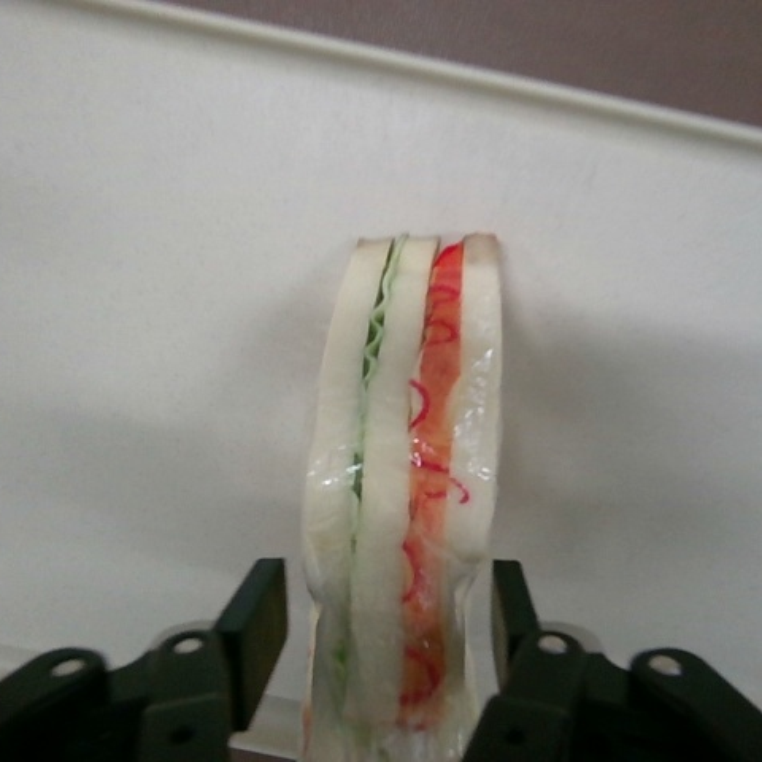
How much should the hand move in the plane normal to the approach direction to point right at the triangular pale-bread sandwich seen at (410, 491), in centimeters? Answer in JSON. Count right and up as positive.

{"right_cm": 0.5, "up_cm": 2.9}

